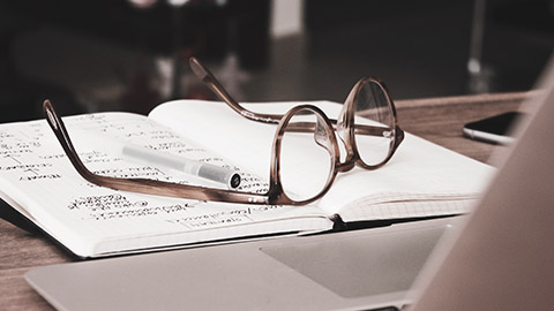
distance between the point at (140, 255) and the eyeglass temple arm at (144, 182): 0.069 m
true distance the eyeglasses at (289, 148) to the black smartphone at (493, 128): 0.159 m
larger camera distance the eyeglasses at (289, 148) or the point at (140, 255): the eyeglasses at (289, 148)
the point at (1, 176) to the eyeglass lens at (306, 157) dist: 0.163 m
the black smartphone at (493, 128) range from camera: 0.897 m
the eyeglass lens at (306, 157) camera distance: 0.784 m
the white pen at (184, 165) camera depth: 0.760 m
